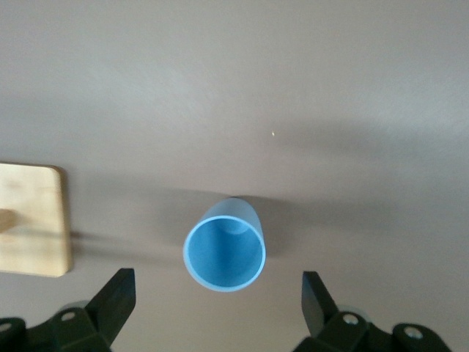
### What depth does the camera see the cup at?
35.4 cm

